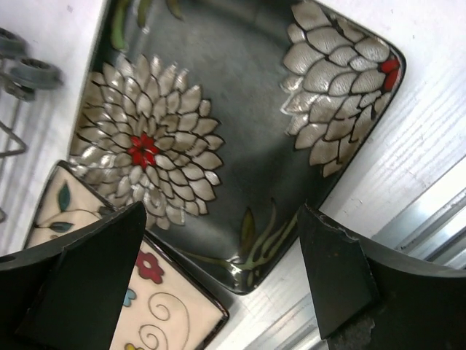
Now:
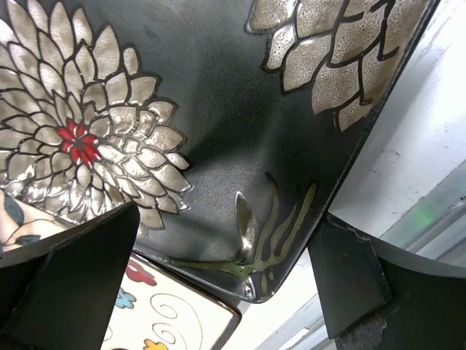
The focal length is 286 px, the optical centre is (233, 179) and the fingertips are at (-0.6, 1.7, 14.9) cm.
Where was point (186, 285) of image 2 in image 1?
[190, 281]
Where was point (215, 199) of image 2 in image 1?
[230, 210]
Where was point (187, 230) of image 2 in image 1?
[201, 230]
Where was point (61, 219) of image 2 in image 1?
[106, 201]
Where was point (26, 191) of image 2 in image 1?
[88, 175]
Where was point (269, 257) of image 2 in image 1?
[259, 258]
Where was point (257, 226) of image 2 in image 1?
[255, 234]
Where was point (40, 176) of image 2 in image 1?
[103, 166]
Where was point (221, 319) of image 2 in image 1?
[211, 319]
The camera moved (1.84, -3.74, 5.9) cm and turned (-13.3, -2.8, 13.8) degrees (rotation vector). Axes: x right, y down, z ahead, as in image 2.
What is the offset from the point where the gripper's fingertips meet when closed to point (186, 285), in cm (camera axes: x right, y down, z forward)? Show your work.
Match in image 1: (190, 281)
Lens distortion: small
Without the rotation = (190, 281) rotated by (13.3, 2.8, -13.8) degrees = (222, 216)
Disparity in y = 216 − 285 = -69 px
Pixels from centre = 216 − 179 = 37 px
Depth = (focal length × move down − pixels from centre × move ahead) / disparity = (286 × (-3.74) − 37 × 5.9) / (-69) = (-1069.64 − 218.3) / (-69) = -1287.94 / (-69) = 18.7 cm
Right of the camera = (x − centre x) × depth / focal length = (186 − 233) × 18.7 / 286 = -3.1 cm
Down from the camera = (y − centre y) × depth / focal length = (285 − 179) × 18.7 / 286 = 6.9 cm
From the fingertips = (right, down, depth) − fingertips = (-3.1, 6.9, 18.7) − (-0.6, 1.7, 14.9) = (-2.5, 5.2, 3.8) cm
Would closing now pinch that exact spot? no
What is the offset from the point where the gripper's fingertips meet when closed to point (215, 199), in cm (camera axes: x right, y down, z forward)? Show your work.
Match in image 1: (230, 210)
Lens distortion: small
Without the rotation = (230, 210) rotated by (13.3, 2.8, -13.8) degrees = (243, 142)
Disparity in y = 142 − 199 = -57 px
Pixels from centre = 142 − 179 = -37 px
Depth = (focal length × move down − pixels from centre × move ahead) / disparity = (286 × (-3.74) − (-37) × 5.9) / (-57) = (-1069.64 − (-218.3)) / (-57) = -851.34 / (-57) = 14.9 cm
Right of the camera = (x − centre x) × depth / focal length = (215 − 233) × 14.9 / 286 = -0.9 cm
Down from the camera = (y − centre y) × depth / focal length = (199 − 179) × 14.9 / 286 = 1.0 cm
From the fingertips = (right, down, depth) − fingertips = (-0.9, 1.0, 14.9) − (-0.6, 1.7, 14.9) = (-0.3, -0.7, 0.0) cm
Would closing now pinch that exact spot? yes
